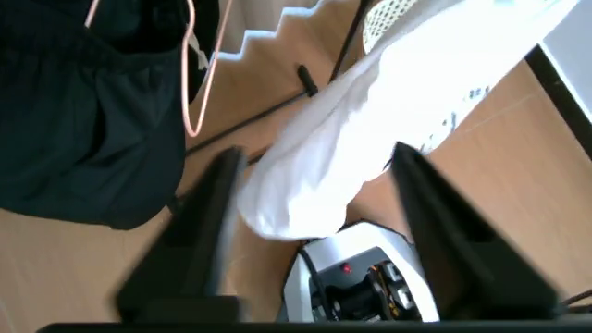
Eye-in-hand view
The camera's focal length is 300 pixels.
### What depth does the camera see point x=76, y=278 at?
around 114.5 cm

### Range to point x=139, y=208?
around 52.8 cm

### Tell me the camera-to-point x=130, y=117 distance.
around 37.8 cm

